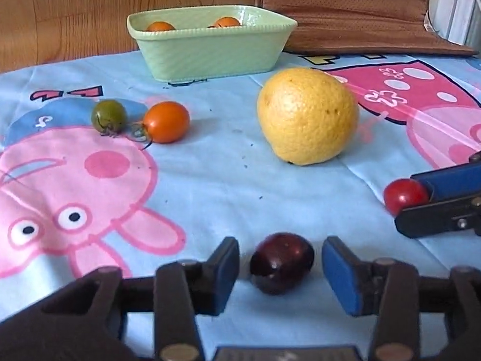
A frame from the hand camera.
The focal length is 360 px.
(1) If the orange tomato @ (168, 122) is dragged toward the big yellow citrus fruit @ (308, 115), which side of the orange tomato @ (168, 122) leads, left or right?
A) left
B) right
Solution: B) right
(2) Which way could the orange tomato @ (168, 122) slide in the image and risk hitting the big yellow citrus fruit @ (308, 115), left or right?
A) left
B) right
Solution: B) right
